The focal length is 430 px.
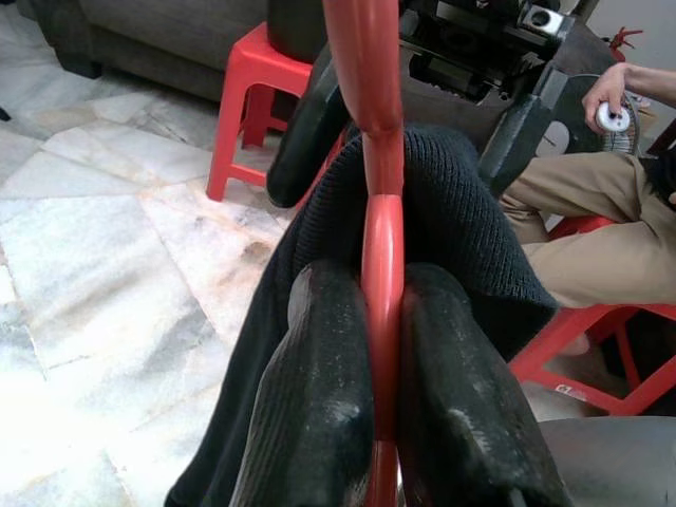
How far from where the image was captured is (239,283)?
39.74 inches

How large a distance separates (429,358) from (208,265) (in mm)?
1010

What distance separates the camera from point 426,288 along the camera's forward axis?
81 millimetres

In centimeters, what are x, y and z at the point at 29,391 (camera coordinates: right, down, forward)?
(-54.6, 23.8, 74.0)

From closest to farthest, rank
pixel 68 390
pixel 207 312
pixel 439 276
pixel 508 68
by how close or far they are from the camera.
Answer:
pixel 439 276, pixel 508 68, pixel 68 390, pixel 207 312

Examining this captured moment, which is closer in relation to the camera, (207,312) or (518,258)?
(518,258)

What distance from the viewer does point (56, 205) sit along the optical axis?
101.0cm

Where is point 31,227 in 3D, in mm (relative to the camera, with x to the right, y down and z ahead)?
(-698, -62, 950)

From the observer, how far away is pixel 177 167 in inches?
47.84

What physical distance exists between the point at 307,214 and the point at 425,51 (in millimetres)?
107

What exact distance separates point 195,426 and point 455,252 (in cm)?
80.2

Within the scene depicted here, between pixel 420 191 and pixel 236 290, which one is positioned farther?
pixel 236 290

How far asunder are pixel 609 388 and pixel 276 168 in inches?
48.89

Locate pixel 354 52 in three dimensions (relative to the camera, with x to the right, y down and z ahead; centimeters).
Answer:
(0.2, -3.1, 6.5)

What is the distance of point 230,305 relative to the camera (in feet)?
3.15

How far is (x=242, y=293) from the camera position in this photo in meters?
0.99

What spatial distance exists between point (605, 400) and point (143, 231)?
1.17 m

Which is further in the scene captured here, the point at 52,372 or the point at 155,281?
the point at 155,281

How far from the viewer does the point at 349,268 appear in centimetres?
9.0

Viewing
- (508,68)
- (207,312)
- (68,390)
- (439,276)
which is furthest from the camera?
(207,312)

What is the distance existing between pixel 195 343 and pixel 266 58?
25.52 inches

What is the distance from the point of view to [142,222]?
3.423 feet

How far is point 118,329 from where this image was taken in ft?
2.80
